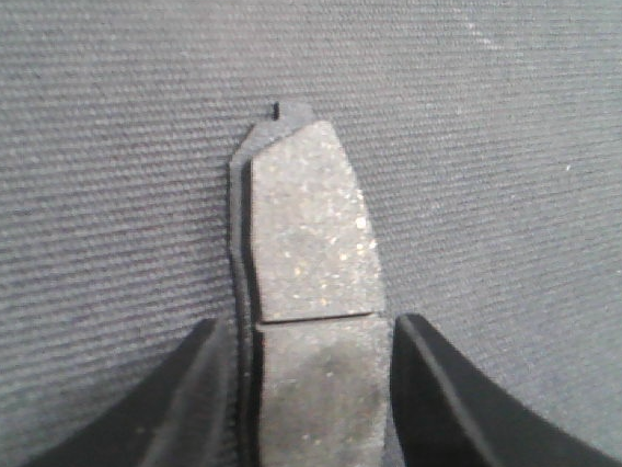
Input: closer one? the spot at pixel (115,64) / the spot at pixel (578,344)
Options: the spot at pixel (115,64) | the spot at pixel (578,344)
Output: the spot at pixel (115,64)
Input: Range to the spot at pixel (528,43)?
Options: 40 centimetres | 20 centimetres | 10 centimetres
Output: 20 centimetres
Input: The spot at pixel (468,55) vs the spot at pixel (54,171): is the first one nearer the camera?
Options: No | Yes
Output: No
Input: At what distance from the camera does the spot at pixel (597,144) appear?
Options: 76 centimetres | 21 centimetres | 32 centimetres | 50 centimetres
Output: 21 centimetres
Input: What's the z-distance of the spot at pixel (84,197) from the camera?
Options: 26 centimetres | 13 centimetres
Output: 13 centimetres
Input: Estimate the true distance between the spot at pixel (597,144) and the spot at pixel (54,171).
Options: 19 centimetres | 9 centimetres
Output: 19 centimetres
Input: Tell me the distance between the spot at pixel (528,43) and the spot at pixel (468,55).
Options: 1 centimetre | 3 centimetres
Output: 3 centimetres
